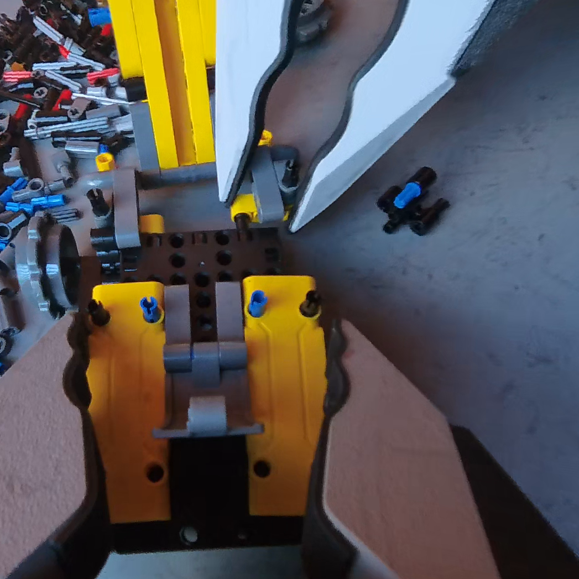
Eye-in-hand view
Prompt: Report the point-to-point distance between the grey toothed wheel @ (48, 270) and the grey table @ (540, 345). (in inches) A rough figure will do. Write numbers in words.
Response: seven inches

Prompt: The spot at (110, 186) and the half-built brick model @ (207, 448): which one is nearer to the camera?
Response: the half-built brick model @ (207, 448)

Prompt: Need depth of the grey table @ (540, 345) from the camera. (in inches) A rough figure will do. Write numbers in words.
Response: seven inches

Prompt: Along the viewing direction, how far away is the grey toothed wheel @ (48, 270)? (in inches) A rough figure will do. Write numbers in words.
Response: six inches

